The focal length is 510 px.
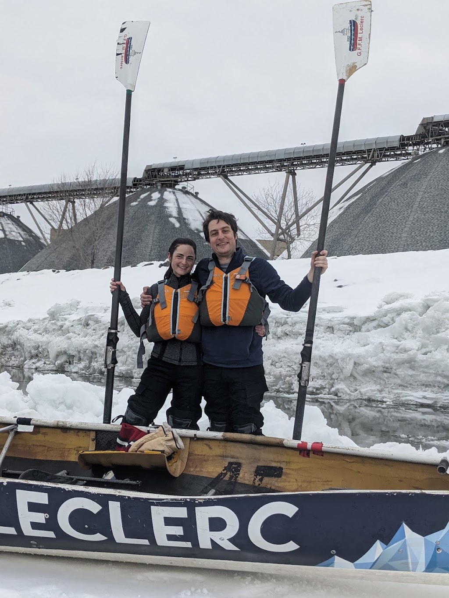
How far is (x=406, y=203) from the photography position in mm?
21000

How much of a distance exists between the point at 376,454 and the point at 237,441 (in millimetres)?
895

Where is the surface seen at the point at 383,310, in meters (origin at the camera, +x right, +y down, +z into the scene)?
(2.82, 0.20, 8.98)

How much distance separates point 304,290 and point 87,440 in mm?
1911

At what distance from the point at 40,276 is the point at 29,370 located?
7.79 m

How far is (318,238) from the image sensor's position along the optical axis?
3.87m

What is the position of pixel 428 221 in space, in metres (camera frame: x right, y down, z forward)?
(7.97, -3.04, 19.77)

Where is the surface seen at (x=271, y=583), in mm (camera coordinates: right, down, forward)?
(230, 1401, 2484)

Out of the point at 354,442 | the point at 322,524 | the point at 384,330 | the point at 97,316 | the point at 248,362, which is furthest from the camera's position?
the point at 97,316

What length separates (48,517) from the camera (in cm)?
256

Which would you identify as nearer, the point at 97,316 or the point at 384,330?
the point at 384,330

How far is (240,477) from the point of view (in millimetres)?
3373

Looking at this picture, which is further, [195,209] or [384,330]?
[195,209]

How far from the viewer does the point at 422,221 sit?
65.2ft

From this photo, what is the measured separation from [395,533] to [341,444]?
251cm

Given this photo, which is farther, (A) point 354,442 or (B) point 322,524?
(A) point 354,442

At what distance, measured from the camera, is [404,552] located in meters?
2.28

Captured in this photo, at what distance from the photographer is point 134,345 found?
10.3m

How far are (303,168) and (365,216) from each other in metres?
4.04

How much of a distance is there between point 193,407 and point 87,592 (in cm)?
144

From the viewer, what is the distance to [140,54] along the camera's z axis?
4.72 meters

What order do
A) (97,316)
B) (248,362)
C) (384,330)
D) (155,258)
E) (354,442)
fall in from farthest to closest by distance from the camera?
(155,258)
(97,316)
(384,330)
(354,442)
(248,362)

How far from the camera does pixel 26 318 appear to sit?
12.3 m
